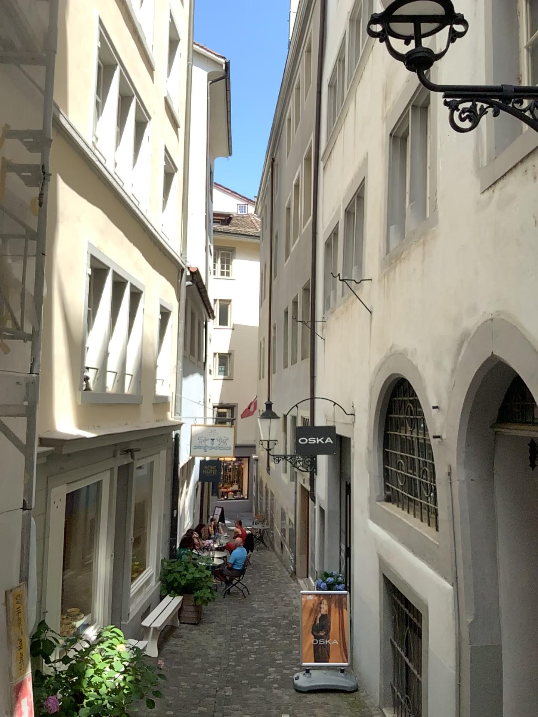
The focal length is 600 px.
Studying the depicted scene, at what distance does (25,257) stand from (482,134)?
306 centimetres

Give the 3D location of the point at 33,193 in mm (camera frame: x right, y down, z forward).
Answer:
(-1153, -796, 2930)

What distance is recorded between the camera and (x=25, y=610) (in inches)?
126

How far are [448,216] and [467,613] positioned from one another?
120 inches

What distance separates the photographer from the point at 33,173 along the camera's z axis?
2.91 metres

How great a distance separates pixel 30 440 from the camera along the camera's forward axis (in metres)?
3.24

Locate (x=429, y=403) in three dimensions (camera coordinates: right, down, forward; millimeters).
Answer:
(1304, 386, 4941)

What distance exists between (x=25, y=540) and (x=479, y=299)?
3195 mm

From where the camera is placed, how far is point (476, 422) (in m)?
4.45

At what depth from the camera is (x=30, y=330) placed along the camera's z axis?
123 inches

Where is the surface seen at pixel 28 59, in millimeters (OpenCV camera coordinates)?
(-1256, -1545, 3117)

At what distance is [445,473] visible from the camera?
4695 millimetres

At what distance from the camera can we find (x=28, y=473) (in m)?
3.21

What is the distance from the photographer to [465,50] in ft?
14.8

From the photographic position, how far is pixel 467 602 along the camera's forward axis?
452 centimetres
